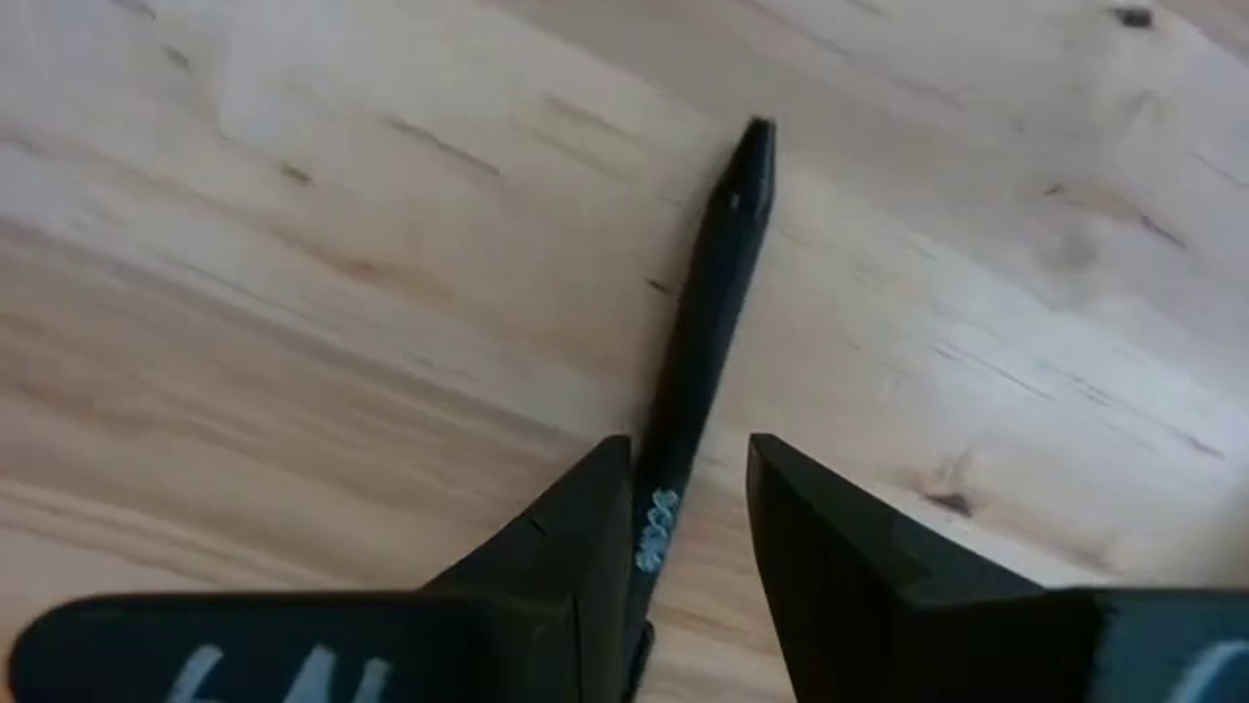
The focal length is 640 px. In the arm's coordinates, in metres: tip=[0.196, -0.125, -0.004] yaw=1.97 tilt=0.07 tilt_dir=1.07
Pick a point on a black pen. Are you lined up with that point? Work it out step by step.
Black pen: at (738, 206)
Where the gripper would land: (692, 451)
Offset right in the image: about 0.006 m
Offset up in the image: about 0.043 m
Image right, in the arm's axes = (cos(yaw), sin(yaw)) = (cos(1.97), sin(1.97)) = (-0.389, 0.921)
Image up, in the arm's axes = (-sin(yaw), cos(yaw)) = (-0.921, -0.389)
Move = offset right * image right + offset up * image up = 0.006 * (-0.389, 0.921) + 0.043 * (-0.921, -0.389) = (-0.042, -0.011) m
Goal = tip + move = (0.196, -0.125) + (-0.042, -0.011) = (0.154, -0.136) m
Length of the move = sqrt((-0.042)^2 + (-0.011)^2) = 0.043 m
Lined up (within 0.02 m)? 0.043 >= 0.02, so no
